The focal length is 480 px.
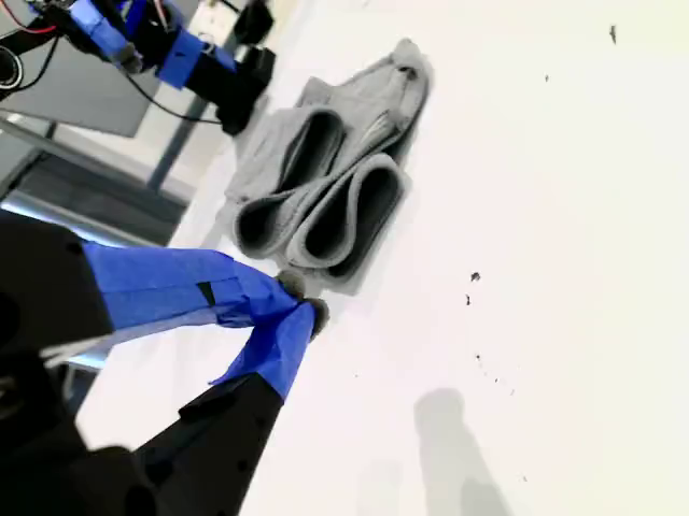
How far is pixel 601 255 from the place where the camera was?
0.13 m

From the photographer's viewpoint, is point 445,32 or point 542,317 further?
point 445,32

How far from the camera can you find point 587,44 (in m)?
0.16

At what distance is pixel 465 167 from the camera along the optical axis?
0.19m

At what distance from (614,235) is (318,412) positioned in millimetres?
139

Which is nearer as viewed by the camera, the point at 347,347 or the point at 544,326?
the point at 544,326

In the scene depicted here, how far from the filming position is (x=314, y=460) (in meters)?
0.20

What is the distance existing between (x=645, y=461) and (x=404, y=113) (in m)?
0.17

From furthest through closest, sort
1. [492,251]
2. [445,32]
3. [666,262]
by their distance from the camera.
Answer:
[445,32] > [492,251] > [666,262]

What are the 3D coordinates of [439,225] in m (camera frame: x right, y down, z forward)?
(0.036, -0.013, 0.191)

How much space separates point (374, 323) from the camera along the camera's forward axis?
0.20m

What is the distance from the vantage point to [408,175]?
22.1 cm

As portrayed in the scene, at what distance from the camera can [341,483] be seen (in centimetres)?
18.5

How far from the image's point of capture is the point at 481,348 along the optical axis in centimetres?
15.5

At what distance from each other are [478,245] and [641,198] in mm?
54

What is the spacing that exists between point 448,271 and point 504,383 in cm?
4.9

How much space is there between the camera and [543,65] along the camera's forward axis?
17.4cm

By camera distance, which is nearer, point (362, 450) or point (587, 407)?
point (587, 407)

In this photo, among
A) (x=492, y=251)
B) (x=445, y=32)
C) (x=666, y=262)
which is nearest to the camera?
(x=666, y=262)

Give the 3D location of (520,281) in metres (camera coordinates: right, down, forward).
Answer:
(0.054, 0.007, 0.153)

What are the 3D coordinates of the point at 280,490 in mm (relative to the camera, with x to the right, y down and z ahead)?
(-30, 103, 214)

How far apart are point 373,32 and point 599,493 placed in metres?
0.29

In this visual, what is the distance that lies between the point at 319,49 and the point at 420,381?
320 mm
